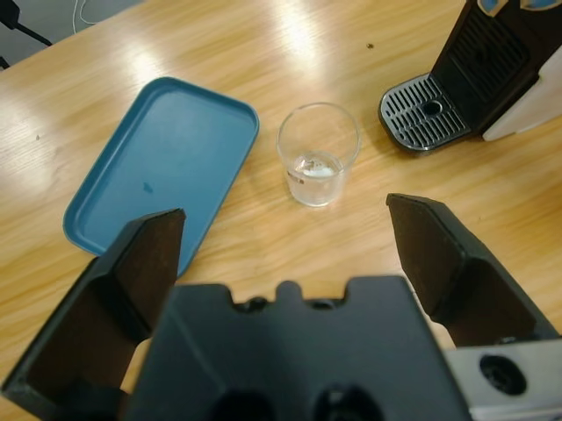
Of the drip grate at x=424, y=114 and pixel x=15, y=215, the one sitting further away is pixel x=15, y=215.
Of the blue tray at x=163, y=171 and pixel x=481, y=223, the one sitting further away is the blue tray at x=163, y=171.
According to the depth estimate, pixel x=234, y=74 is 34.5 centimeters from the camera.
